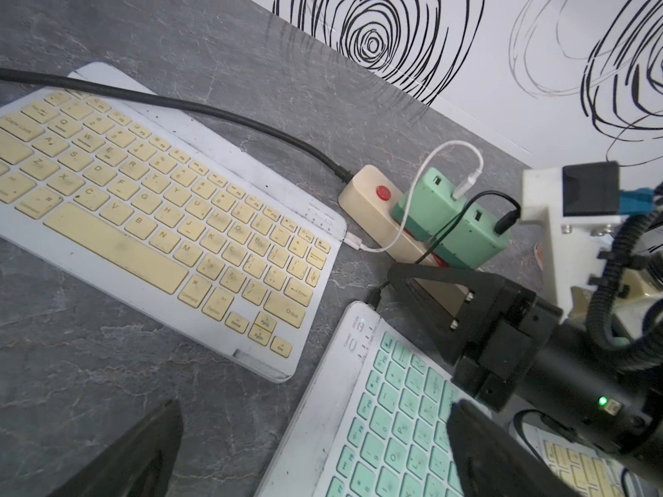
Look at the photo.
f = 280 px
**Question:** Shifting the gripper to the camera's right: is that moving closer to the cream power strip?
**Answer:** yes

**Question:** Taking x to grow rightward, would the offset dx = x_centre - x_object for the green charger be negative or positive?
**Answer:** negative

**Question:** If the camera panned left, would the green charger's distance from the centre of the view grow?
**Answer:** yes

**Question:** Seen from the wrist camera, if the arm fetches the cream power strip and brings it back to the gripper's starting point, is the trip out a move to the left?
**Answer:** no

